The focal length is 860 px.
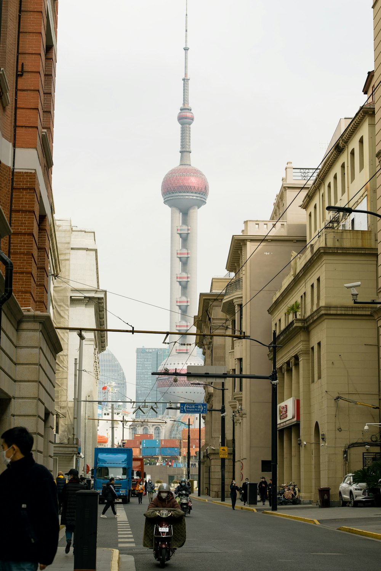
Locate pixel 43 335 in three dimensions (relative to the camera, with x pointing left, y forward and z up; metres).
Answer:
(4.05, 23.67, -1.37)

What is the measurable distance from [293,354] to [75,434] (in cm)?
2565

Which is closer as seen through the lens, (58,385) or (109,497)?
(109,497)

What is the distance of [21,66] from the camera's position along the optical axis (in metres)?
24.3

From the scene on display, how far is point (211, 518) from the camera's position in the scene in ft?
110

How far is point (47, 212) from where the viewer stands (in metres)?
27.6

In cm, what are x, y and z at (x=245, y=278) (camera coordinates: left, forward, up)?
(-455, 7050, 55)

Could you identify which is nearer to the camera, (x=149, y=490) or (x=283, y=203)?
(x=149, y=490)

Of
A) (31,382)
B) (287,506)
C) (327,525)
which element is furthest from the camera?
(287,506)

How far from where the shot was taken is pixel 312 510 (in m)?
37.5

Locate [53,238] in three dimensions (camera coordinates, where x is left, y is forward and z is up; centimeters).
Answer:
(972, 6100, 334)

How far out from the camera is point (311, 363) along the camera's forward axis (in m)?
49.6

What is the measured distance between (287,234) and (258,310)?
7.03 m

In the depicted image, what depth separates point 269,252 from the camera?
232 feet

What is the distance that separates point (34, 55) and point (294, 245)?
48019 mm

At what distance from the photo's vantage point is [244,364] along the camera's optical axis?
228 feet

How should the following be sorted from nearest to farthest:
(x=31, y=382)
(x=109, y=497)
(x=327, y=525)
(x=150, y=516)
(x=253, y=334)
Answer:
1. (x=150, y=516)
2. (x=31, y=382)
3. (x=327, y=525)
4. (x=109, y=497)
5. (x=253, y=334)

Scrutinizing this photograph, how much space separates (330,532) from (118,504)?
28705 mm

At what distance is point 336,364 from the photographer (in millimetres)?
44438

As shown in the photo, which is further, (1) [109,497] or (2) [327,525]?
(1) [109,497]

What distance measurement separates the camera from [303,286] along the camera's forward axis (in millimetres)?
51625

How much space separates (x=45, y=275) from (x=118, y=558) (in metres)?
12.4

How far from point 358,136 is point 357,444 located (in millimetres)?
16205
